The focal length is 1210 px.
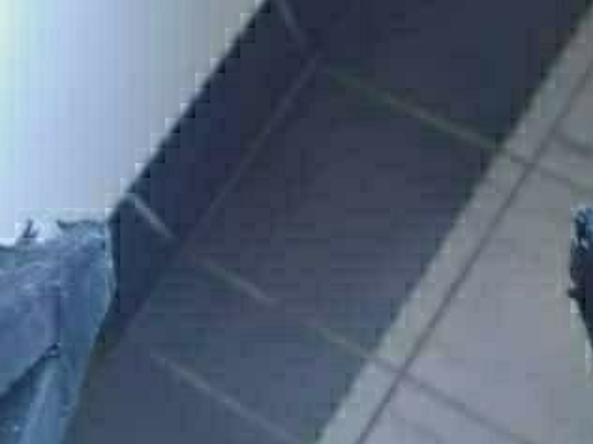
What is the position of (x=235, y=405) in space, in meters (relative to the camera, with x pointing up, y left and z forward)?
(-0.208, 0.068, 1.375)

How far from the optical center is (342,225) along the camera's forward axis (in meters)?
1.419

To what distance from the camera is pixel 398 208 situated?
1.406 meters

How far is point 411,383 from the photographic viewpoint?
4.344 ft

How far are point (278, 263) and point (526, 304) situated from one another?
0.297 m

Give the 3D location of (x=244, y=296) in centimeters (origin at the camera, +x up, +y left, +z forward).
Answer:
(-8.8, 6.0, 142.2)

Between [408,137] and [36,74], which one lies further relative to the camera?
[408,137]

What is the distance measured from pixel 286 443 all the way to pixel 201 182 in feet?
1.040

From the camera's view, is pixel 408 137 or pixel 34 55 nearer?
pixel 34 55

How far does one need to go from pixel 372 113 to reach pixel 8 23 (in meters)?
0.575

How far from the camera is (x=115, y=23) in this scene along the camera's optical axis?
1113mm

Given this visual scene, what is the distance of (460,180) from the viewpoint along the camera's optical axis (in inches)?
54.95

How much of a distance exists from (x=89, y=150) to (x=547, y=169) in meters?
0.522

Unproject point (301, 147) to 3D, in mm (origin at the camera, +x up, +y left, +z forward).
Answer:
(92, -6, 1474)

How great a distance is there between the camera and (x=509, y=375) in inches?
50.99

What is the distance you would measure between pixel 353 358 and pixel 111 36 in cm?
46.7

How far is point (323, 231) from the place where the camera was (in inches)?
56.02

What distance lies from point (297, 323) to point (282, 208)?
14.6 centimetres

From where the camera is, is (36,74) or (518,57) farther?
(518,57)

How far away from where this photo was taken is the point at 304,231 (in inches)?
56.30

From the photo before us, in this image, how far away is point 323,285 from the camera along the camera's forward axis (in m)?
1.398
